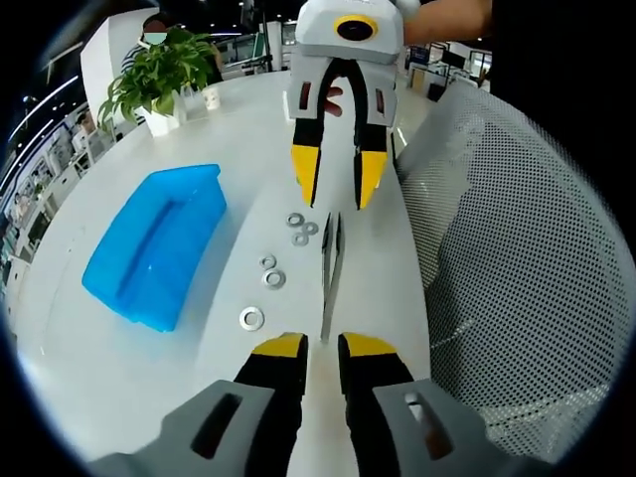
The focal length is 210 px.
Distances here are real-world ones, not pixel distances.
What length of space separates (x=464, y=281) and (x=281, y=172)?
244mm

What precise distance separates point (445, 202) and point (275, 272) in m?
0.190

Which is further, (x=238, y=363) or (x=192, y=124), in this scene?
(x=192, y=124)

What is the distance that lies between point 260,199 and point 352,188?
0.106 metres

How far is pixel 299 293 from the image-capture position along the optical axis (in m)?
0.159

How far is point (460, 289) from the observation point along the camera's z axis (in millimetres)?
153

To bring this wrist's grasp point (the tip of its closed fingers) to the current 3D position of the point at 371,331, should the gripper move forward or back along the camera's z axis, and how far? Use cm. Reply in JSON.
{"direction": "forward", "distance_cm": 2.4}

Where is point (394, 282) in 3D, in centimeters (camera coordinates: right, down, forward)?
(6.0, 3.7, 16.4)

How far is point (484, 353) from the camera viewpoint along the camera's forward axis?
10.3cm

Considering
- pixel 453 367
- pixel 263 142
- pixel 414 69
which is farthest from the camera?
pixel 414 69

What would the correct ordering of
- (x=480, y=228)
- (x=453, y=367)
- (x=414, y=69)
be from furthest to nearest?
1. (x=414, y=69)
2. (x=480, y=228)
3. (x=453, y=367)

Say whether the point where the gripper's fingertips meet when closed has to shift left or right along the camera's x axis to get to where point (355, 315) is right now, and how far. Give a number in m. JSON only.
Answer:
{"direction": "right", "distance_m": 0.021}

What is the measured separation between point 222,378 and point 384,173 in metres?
0.284

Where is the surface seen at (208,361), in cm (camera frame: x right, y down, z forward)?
(-8.5, 9.2, 12.1)

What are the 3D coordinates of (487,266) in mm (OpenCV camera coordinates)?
(137, 23, 133)

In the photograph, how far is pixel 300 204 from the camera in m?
0.222

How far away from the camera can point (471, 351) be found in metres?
0.116

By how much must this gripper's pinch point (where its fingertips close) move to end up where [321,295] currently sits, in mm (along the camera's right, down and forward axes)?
(-4, -14, 43)

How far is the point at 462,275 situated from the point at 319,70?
21.1cm

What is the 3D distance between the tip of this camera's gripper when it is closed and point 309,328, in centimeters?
3.0

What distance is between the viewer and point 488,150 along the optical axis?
0.148m

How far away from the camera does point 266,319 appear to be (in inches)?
5.72

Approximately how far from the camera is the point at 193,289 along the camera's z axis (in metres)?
0.158

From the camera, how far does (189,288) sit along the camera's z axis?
6.20 inches

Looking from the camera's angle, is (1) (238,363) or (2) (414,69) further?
(2) (414,69)

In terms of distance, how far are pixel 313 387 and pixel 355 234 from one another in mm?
137
